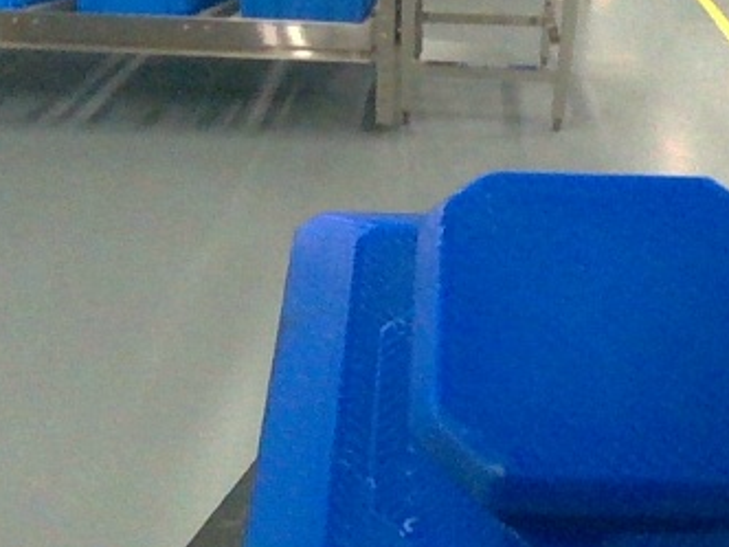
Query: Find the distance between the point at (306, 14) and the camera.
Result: 2474 mm
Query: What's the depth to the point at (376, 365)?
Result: 69 mm
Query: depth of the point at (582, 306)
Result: 62 mm
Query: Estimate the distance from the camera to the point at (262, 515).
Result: 64 mm
